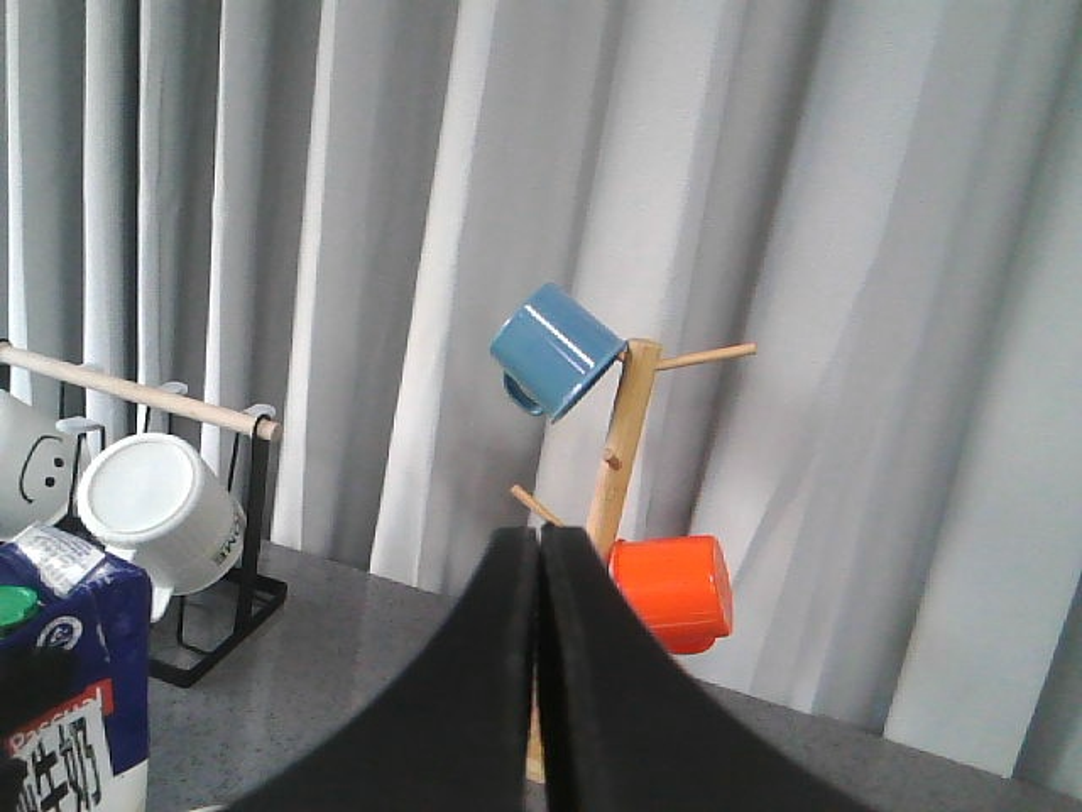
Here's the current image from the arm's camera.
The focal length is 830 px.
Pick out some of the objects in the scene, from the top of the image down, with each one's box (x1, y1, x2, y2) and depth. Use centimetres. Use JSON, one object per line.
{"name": "gray curtain", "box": [0, 0, 1082, 797], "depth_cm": 67.9}
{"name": "blue mug", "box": [490, 283, 626, 421], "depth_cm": 53.0}
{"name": "black metal mug rack", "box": [0, 338, 287, 687], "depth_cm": 68.2}
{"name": "wooden mug tree", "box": [511, 338, 757, 783], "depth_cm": 54.3}
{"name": "white mug", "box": [78, 433, 245, 621], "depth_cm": 52.0}
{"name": "blue and white carton", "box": [0, 524, 150, 812], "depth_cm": 32.8}
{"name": "red mug", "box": [609, 535, 732, 655], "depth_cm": 54.5}

